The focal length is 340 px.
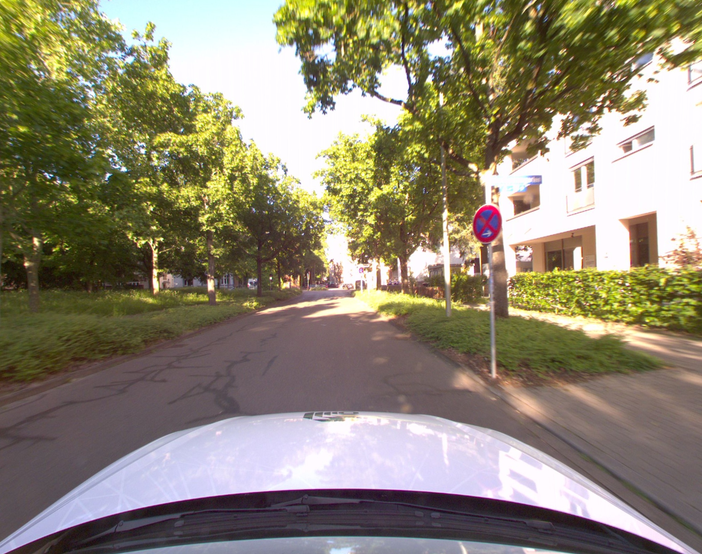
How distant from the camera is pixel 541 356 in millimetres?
5628

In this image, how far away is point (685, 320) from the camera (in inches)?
367

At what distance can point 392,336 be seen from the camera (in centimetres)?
1003

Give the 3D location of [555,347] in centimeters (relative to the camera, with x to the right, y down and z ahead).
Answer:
(331, 114, 580)

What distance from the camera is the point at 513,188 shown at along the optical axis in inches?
218

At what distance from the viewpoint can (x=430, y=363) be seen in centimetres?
652

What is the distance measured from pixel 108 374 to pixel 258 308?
51.1ft

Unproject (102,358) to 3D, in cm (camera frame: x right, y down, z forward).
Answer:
(-541, 174, 690)

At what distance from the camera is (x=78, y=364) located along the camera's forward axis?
6340mm

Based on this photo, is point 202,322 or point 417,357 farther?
point 202,322

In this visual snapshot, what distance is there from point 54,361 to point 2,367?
2.76 feet

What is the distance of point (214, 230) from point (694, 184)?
18.4 m

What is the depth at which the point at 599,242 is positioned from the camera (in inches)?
624

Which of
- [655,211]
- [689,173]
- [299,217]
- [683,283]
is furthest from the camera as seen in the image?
[299,217]

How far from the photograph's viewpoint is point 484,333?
23.6 ft

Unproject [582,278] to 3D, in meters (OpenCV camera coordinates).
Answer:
(7.10, 0.05, 11.07)

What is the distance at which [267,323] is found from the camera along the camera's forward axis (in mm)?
14107

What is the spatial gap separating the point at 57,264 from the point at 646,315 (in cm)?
2925

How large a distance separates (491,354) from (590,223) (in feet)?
45.8

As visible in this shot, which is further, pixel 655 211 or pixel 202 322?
pixel 655 211

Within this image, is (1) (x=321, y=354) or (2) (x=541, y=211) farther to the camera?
(2) (x=541, y=211)

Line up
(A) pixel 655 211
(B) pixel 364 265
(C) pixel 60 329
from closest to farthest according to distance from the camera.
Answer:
(C) pixel 60 329 < (A) pixel 655 211 < (B) pixel 364 265

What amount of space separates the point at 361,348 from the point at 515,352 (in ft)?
10.9
